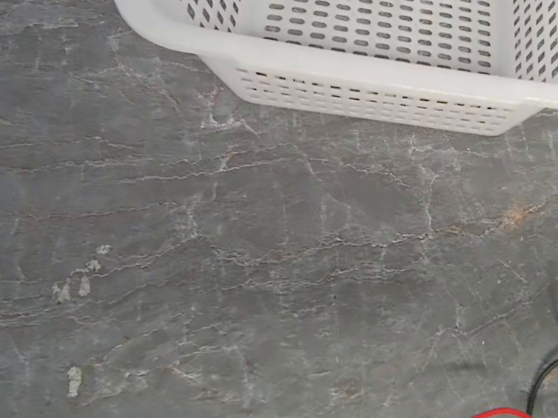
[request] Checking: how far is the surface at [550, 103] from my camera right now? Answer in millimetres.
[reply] It's about 232 mm away.
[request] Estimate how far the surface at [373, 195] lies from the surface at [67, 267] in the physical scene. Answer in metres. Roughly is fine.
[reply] ~0.18 m
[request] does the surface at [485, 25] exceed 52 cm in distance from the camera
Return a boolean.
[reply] False
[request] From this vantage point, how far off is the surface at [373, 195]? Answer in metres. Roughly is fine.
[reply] It's 0.34 m away.
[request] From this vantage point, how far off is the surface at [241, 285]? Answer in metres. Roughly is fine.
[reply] I'd say 0.32 m.
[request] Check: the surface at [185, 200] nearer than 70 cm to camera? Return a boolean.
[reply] True
